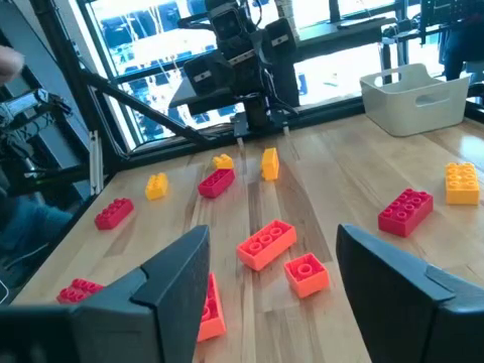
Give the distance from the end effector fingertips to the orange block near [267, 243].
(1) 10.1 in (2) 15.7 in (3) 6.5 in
(1)
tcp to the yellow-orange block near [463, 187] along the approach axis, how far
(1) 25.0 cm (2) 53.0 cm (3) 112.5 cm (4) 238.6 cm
(1)
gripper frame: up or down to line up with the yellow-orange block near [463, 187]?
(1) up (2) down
(2)
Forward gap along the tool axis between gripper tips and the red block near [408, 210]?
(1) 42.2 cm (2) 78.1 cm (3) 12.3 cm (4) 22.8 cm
(4)
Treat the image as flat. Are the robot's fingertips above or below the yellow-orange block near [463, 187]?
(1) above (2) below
(2)
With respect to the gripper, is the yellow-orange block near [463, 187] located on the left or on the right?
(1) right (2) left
(1)
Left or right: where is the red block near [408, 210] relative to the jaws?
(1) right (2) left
(1)
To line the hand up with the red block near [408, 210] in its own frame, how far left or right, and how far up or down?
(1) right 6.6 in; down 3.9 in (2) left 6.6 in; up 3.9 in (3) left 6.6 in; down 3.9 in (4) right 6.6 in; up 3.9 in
(1)
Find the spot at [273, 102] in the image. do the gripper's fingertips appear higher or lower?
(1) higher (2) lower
(2)
